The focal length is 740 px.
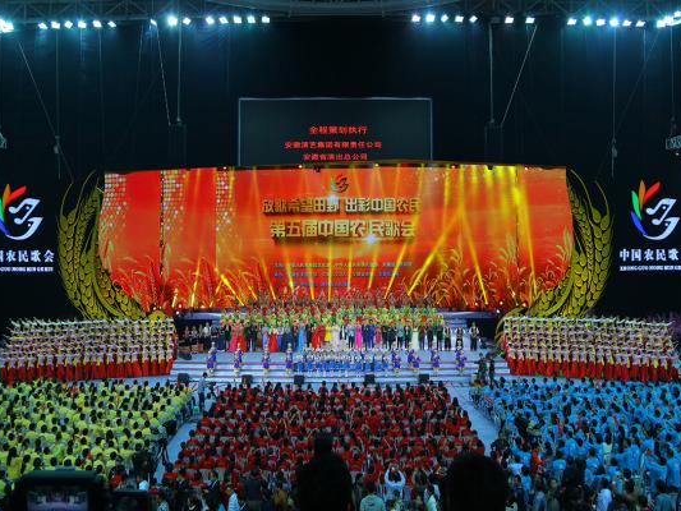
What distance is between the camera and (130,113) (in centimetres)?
2196

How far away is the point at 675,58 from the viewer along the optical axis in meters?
22.1

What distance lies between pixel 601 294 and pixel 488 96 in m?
6.55

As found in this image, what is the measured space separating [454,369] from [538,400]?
504 centimetres

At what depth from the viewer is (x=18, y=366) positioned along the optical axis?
1655cm

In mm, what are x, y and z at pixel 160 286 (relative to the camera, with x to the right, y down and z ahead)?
(-5161, 897, 21125)

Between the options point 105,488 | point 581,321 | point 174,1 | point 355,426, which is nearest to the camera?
point 105,488

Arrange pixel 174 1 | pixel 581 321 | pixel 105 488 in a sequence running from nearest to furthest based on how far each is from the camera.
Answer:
pixel 105 488
pixel 581 321
pixel 174 1

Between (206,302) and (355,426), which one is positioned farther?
(206,302)

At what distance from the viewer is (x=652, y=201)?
65.8 ft

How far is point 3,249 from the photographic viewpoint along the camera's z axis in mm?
20319

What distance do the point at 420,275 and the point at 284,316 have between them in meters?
4.40

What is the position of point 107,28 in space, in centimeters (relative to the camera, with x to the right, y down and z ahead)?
(-691, -674, 2191)

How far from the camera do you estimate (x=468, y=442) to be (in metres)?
10.2

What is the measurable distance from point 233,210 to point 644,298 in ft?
38.6

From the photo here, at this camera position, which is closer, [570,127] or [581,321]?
[581,321]

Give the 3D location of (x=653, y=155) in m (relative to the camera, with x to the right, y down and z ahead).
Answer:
(9.43, -3.02, 22.31)

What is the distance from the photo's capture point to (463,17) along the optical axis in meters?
21.1

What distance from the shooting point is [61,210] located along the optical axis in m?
20.3

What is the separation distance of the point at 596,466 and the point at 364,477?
282 cm

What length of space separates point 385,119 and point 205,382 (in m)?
9.78

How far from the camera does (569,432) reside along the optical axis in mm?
10089

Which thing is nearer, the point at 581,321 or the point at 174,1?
the point at 581,321
